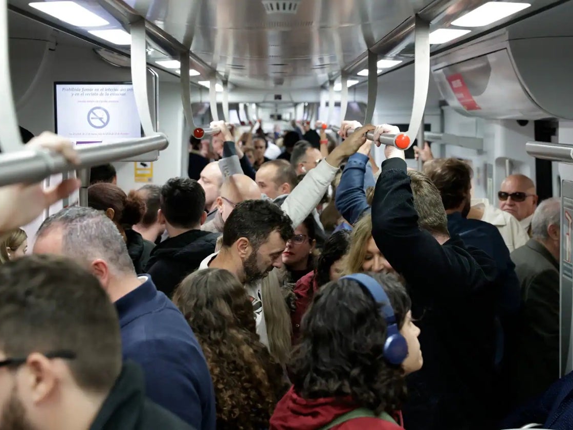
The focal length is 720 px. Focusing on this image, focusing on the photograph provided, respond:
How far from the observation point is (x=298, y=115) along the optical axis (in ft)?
53.2

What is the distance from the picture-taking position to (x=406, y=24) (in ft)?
9.95

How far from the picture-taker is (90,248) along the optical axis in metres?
2.00

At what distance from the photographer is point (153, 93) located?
4.26 metres

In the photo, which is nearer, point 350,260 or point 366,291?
point 366,291

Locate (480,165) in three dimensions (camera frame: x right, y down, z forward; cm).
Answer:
(199, -51, 744)

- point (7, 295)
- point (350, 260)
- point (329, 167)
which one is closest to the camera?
point (7, 295)

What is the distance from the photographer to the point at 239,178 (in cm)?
412

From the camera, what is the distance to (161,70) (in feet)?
19.9

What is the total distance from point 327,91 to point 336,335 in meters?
6.97

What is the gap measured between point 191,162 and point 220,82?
2181 mm

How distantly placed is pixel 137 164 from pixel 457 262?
5458 mm

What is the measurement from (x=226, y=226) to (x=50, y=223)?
97 centimetres

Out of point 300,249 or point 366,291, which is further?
point 300,249

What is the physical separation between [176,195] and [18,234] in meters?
0.88

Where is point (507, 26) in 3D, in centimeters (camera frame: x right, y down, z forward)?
(107, -91, 350)

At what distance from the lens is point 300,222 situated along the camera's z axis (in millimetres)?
3592

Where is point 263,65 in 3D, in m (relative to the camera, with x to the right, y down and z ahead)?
(-0.16, -1.08, 5.23)

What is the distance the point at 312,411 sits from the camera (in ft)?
5.59

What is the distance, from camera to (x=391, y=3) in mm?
2586

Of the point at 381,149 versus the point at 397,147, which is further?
the point at 381,149

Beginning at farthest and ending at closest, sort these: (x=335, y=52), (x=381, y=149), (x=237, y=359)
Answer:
(x=381, y=149)
(x=335, y=52)
(x=237, y=359)

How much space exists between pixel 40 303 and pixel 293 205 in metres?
2.41
